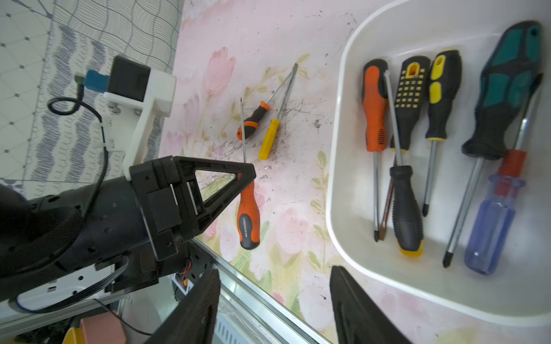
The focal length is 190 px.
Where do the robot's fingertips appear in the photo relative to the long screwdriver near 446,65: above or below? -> below
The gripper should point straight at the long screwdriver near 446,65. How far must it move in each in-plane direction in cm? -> right 16.7, up 8.8
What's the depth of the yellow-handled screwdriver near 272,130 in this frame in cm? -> 32.9
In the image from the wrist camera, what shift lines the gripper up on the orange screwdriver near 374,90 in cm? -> right 11.4, up 6.4
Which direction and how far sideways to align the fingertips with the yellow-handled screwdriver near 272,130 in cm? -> left 0.2
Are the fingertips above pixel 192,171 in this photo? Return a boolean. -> false
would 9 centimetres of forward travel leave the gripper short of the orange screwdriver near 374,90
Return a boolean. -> true
